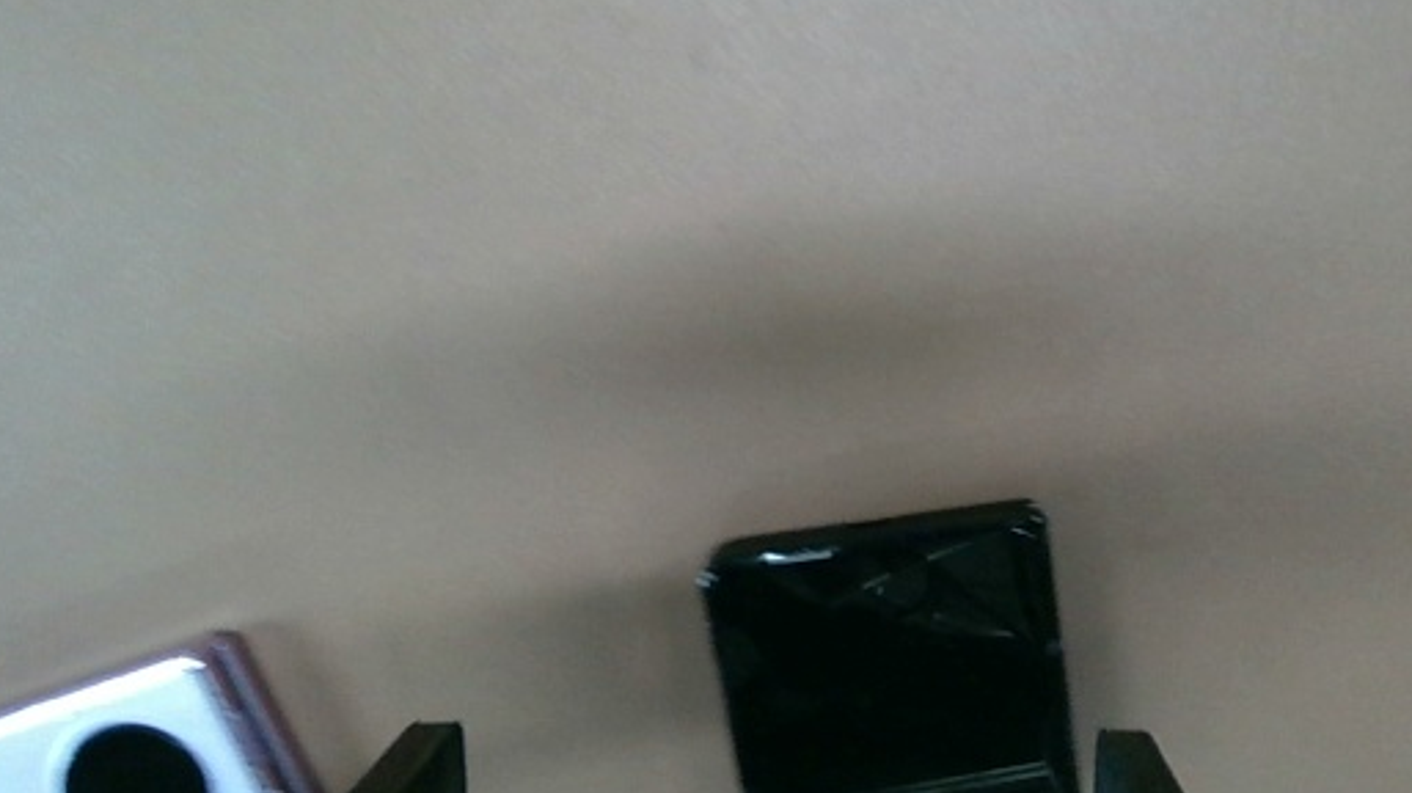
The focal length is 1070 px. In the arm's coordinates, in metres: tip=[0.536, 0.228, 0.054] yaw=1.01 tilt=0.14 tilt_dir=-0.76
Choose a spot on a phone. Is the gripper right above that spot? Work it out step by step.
Phone: at (887, 651)
Going straight down, the gripper lands at: (806, 599)
Gap right in the image ≈ 0.016 m
Gap up in the image ≈ -0.012 m
Image right, in the arm's axes = (cos(yaw), sin(yaw)) = (cos(1.01), sin(1.01)) = (0.532, 0.847)
Image up, in the arm's axes = (-sin(yaw), cos(yaw)) = (-0.847, 0.532)
Move = gap right × image right + gap up × image up = 0.016 × (0.532, 0.847) + (-0.012) × (-0.847, 0.532) = (0.019, 0.007) m
Goal = tip + move = (0.536, 0.228) + (0.019, 0.007) = (0.555, 0.235) m
Length of the move = √(0.019² + 0.007²) = 0.02025 m
Lined up (within 0.02 m)? 0.02025 ≥ 0.02, so no
